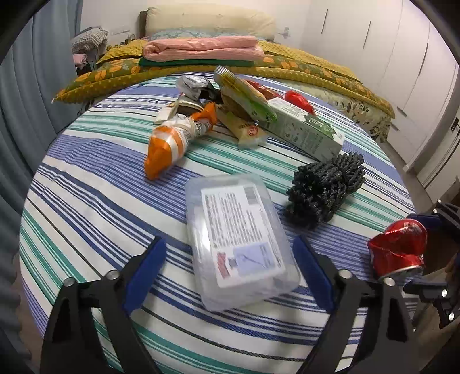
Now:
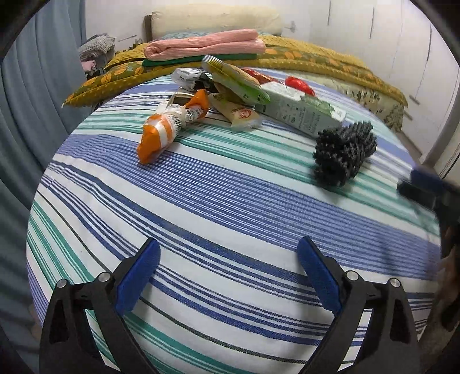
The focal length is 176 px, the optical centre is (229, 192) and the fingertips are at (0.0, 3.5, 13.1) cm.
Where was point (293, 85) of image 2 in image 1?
[294, 101]
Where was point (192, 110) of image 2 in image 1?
[201, 124]
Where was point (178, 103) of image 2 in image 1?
[184, 114]
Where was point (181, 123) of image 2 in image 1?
[191, 138]
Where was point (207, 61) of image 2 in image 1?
[220, 73]
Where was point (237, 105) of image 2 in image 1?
[244, 121]
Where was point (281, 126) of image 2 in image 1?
[284, 144]
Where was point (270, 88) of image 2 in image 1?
[276, 105]
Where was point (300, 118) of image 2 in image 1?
[303, 138]
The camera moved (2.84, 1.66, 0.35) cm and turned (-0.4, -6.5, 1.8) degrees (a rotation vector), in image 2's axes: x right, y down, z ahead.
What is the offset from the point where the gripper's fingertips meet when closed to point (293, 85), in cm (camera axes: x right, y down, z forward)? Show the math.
In image 1: (294, 101)
Lens distortion: too large to triangulate
Depth by eye: about 24.3 cm
Right of the camera: about 10.8 cm
Down from the camera: about -18.0 cm
From the fingertips = (right, down, depth) - fingertips = (10.8, -18.0, 24.3) - (0.0, 3.5, 13.1) = (10.8, -21.5, 11.2) cm
Between the fingers? no
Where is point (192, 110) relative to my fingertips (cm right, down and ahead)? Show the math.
In image 1: (201, 124)
Lens distortion: small
Corrected for the turn = (201, 124) rotated by (0.4, 6.5, -1.8) degrees = (219, 124)
Parallax in x = 219 - 192 = 27 px
Pixels from centre = 219 - 229 = -10 px
Depth = (focal length * move right - pixels from centre * move ahead) / parallax = (176 * 2.84 - (-10) * 0.35) / 27 = (499.84 - (-3.5)) / 27 = 503.34 / 27 = 18.6 cm
Right of the camera: about -4.3 cm
Down from the camera: about -9.4 cm
From the fingertips = (right, down, depth) - fingertips = (-4.3, -9.4, 18.6) - (0.0, 3.5, 13.1) = (-4.3, -12.9, 5.5) cm
Between the fingers? no
